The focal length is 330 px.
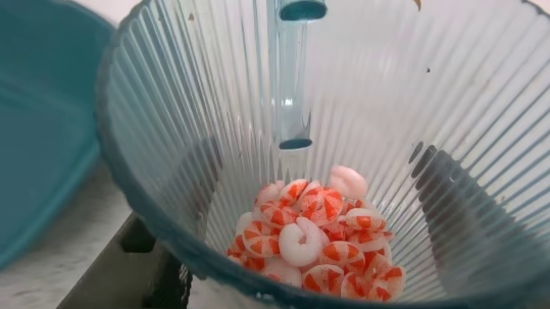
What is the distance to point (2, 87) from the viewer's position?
0.863ft

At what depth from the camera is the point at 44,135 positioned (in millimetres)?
260

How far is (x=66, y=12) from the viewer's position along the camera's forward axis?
23.5 centimetres

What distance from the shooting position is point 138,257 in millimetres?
77

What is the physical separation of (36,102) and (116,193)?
0.096 meters

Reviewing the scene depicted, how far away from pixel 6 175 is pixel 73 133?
53 millimetres

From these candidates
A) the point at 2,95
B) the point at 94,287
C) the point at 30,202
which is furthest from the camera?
the point at 2,95

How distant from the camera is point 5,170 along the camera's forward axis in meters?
0.239

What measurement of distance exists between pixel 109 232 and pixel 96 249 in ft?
0.048

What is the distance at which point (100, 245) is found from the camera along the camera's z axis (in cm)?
23.7

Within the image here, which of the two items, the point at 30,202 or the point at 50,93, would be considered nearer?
the point at 30,202

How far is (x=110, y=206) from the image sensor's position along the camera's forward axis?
0.833ft

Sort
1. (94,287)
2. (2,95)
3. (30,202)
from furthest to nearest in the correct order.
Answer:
(2,95)
(30,202)
(94,287)

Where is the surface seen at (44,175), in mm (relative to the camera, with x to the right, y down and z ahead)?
(-168, 16, 245)

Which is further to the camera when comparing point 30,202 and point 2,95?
point 2,95

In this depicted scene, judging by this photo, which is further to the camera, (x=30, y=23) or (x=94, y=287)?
(x=30, y=23)

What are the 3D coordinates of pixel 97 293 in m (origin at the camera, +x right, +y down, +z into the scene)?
(-0.037, 0.029, 0.068)

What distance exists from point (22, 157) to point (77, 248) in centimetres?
8.0

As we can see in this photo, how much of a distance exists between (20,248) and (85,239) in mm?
86

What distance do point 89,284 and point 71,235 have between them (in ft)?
0.648

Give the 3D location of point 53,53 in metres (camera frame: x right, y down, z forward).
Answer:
(-0.165, -0.075, 0.255)

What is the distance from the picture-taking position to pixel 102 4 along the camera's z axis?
365mm

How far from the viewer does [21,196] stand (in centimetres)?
23.3
